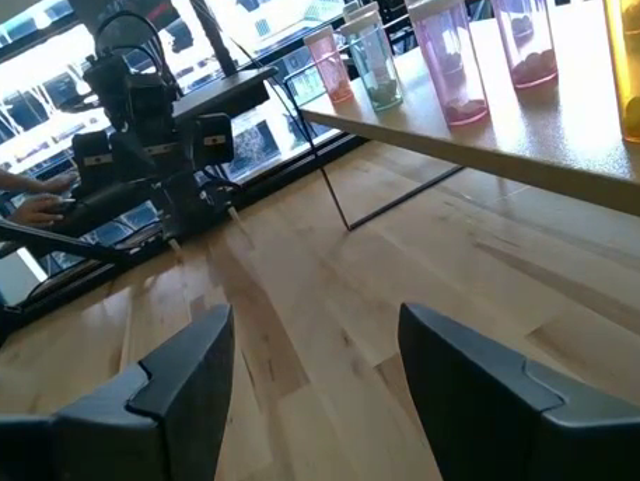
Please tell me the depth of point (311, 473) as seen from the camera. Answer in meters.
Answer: roughly 0.275 m
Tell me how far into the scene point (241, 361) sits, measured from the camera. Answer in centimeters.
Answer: roughly 39.6 cm
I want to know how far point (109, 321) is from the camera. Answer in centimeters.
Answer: roughly 57.0 cm
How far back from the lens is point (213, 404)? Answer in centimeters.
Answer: roughly 8.1 cm
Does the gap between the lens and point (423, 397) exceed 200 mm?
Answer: no
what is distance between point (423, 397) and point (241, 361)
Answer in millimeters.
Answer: roughly 323 mm
